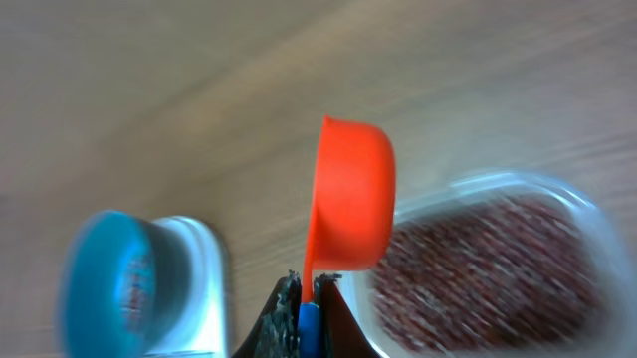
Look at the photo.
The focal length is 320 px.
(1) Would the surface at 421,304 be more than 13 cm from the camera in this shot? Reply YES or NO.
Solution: YES
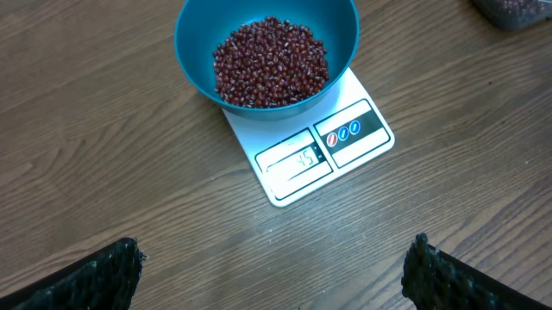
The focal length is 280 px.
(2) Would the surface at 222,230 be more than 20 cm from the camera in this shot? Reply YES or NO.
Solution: YES
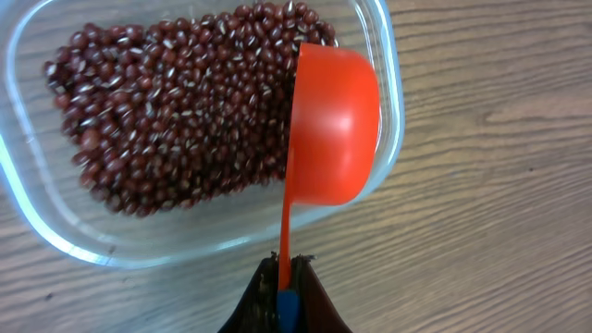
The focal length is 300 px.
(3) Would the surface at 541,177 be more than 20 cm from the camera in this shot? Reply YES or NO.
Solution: YES
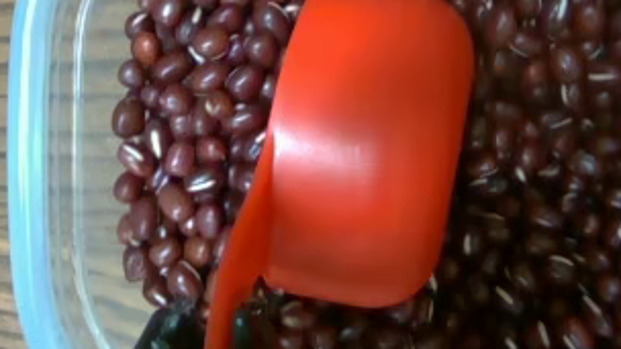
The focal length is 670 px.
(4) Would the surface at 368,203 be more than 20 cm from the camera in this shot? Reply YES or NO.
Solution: NO
